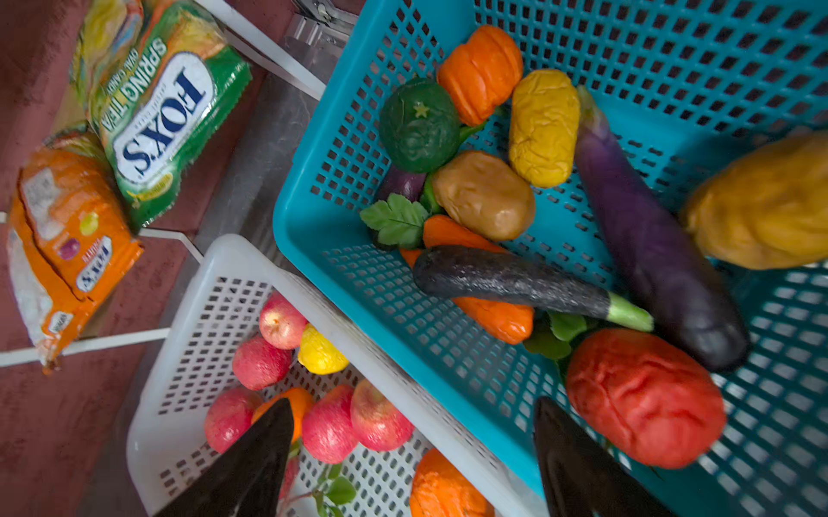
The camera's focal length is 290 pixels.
If a ripple spread out evenly in all directions from the camera, which object would it pass first, the rough red round fruit located at (648,397) or the yellow fruit located at (323,359)? the rough red round fruit
With depth measured from the camera, does `depth(the rough red round fruit located at (648,397)) > depth(the yellow fruit located at (323,359))` hold? no
